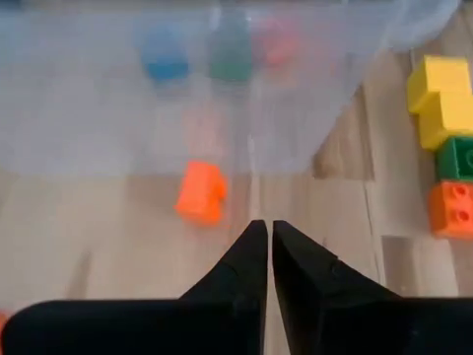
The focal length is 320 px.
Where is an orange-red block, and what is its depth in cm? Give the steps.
Location: (464, 208)
Edge pixels: (464, 182), (464, 239)
Size in pixels = 239 - 182 = 57 px
True size ≈ 3.6 cm
Depth = focal length * true size / size in pixels = 320 * 3.6 / 57 = 20.2 cm
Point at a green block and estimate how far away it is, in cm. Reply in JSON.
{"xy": [472, 160], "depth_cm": 21.2}
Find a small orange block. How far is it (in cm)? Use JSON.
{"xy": [201, 192], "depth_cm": 19.6}
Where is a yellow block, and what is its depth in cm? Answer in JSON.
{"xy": [447, 99], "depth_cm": 21.9}
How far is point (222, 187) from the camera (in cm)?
22.2
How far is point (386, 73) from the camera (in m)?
0.27
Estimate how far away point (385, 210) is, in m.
0.22
